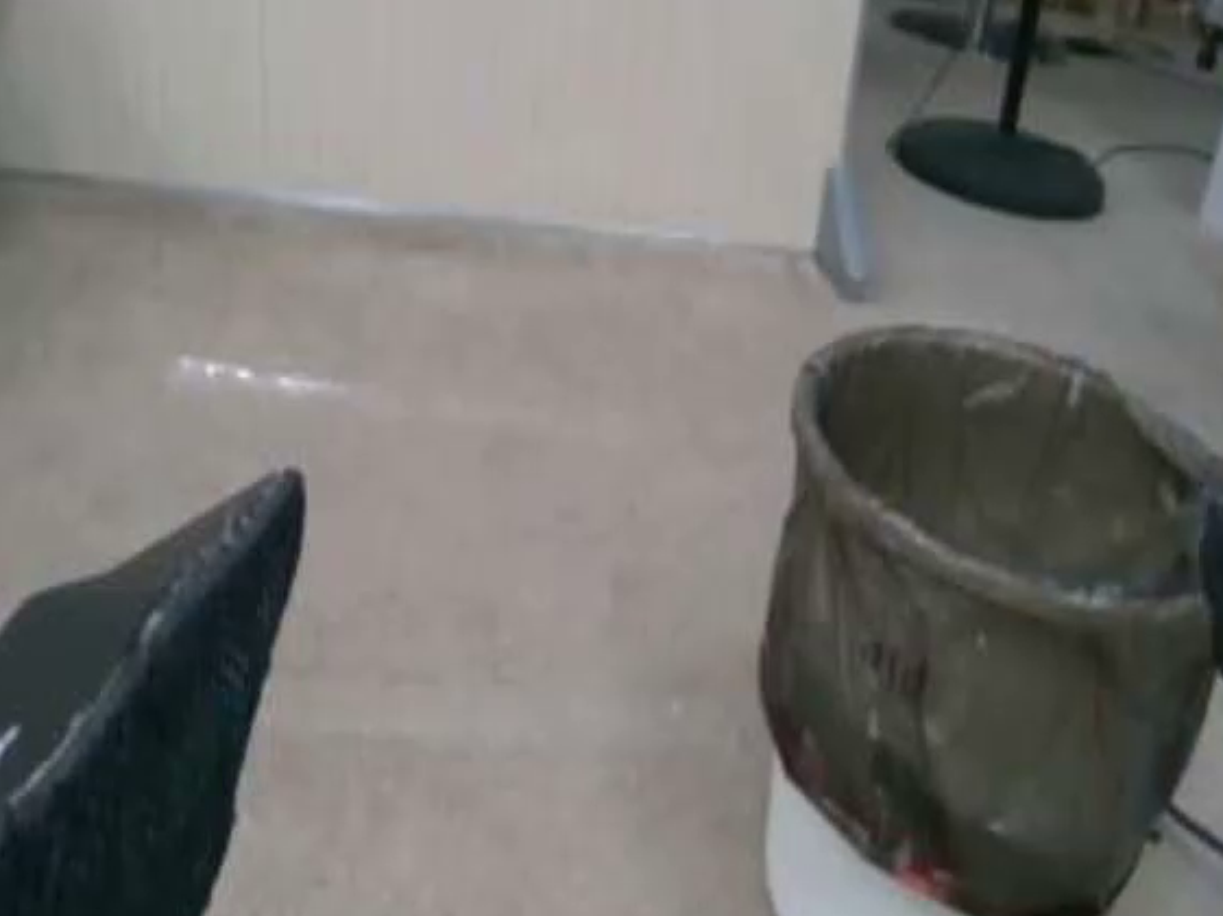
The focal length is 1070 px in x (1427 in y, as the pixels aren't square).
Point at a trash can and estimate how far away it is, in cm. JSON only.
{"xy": [973, 677], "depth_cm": 51.6}
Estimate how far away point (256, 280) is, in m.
1.28
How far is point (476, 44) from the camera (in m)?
1.46
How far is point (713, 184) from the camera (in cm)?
156.5
